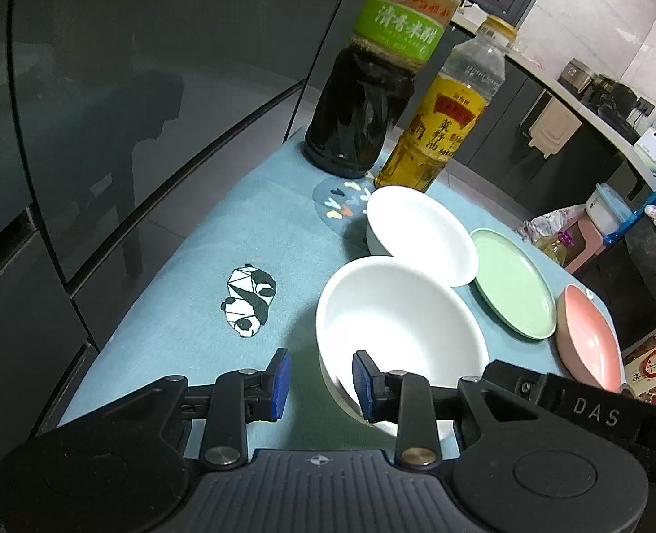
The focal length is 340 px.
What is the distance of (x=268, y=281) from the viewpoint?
0.22 meters

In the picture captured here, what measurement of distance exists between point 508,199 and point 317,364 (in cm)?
173.9

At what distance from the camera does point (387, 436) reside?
183 mm

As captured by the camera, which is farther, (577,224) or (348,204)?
(577,224)

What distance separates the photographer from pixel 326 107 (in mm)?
286

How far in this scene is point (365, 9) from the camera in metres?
0.21

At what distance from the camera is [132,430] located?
2.34 inches

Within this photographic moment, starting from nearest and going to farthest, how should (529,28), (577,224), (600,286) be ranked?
1. (600,286)
2. (577,224)
3. (529,28)

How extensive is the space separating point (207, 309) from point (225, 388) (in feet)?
0.37

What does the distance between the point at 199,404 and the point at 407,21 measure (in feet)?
0.91

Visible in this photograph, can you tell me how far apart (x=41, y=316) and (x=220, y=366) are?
0.20m

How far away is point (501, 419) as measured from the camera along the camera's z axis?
7.8 cm

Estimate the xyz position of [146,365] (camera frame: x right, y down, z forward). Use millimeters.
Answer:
(-98, 53, 158)

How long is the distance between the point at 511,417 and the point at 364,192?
0.904 ft

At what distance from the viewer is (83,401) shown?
13.1cm

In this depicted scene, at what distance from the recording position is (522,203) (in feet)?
5.14

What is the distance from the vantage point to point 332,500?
0.05 m

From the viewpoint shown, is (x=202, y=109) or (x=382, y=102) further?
(x=202, y=109)

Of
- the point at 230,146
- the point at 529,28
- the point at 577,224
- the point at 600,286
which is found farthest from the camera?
the point at 529,28

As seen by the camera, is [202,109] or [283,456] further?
[202,109]

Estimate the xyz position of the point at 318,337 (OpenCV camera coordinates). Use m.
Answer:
(-0.004, 0.033, 0.154)

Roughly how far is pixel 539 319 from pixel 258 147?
23.60 inches

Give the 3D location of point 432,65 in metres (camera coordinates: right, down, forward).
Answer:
(0.469, -0.900, 1.259)
